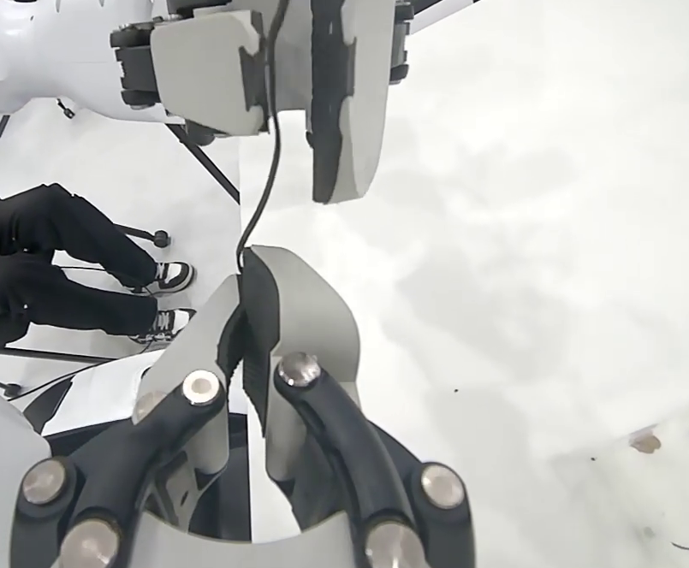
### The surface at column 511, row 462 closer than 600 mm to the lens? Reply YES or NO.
YES

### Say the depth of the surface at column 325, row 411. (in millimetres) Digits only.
85

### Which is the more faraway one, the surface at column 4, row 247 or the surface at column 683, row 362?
surface at column 4, row 247

